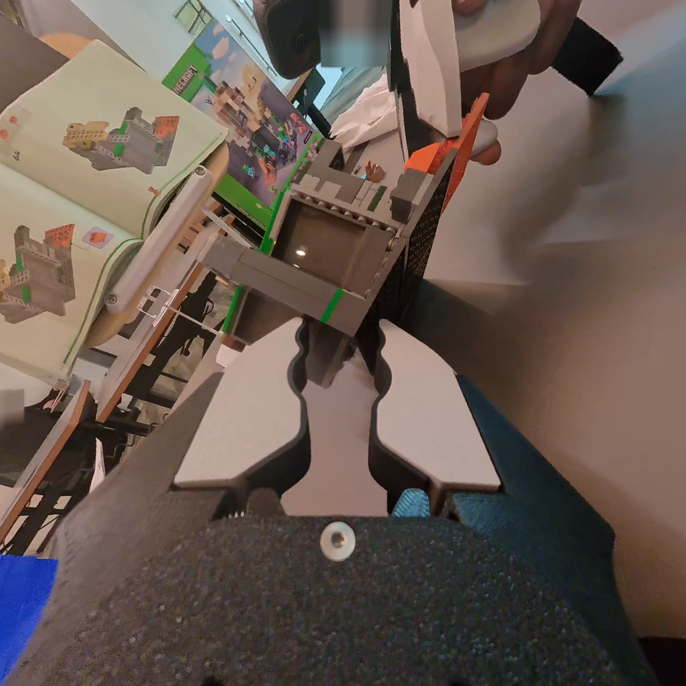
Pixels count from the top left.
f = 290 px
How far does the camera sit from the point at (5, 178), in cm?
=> 30.8 centimeters
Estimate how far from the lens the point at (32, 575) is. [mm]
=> 423 millimeters
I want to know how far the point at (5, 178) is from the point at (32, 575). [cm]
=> 53.9 centimeters
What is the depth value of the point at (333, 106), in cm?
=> 428.8 centimeters
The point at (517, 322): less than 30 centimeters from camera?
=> Yes
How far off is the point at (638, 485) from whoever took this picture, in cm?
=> 11.3 centimeters
